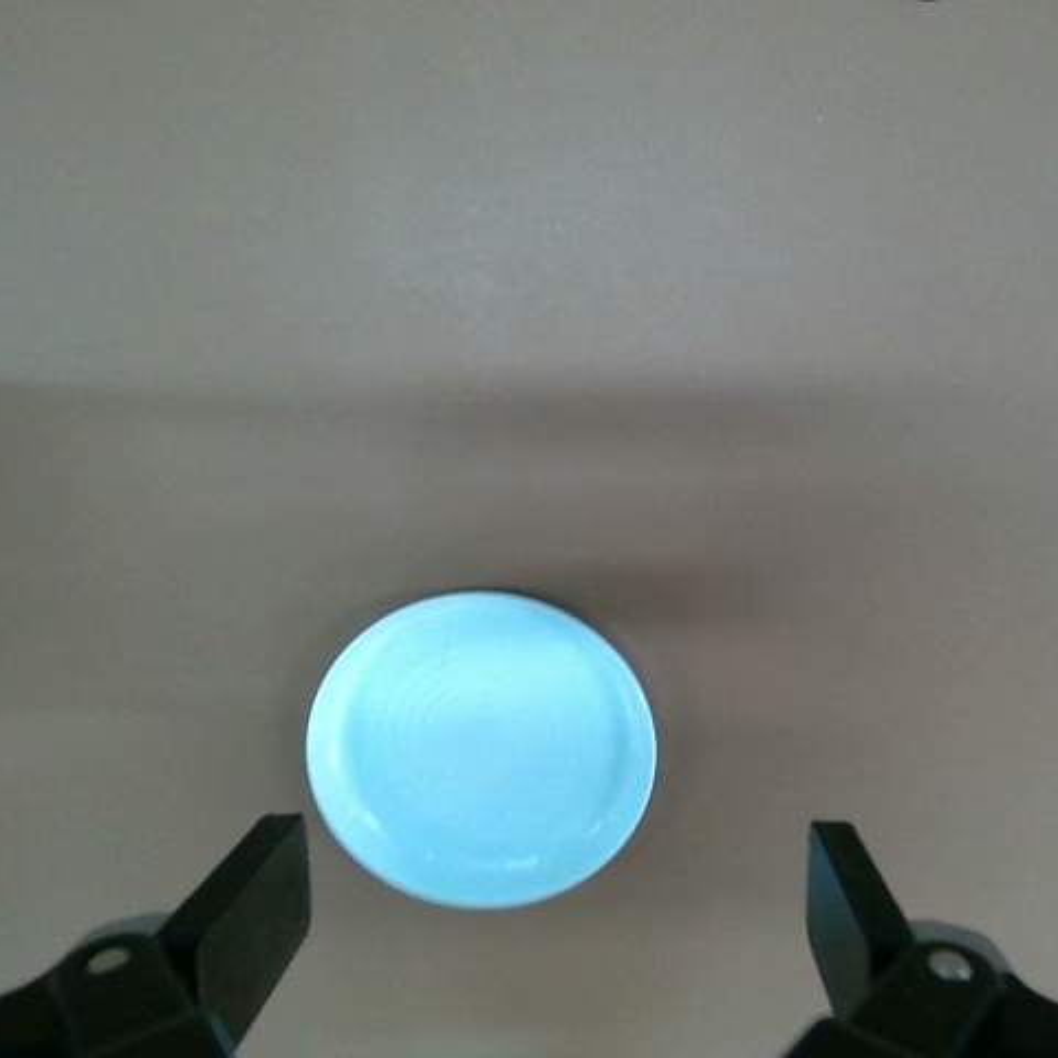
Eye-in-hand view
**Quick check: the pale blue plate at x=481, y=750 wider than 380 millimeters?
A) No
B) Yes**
A)

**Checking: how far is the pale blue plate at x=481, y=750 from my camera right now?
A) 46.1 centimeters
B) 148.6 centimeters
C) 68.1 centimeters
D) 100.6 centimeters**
A)

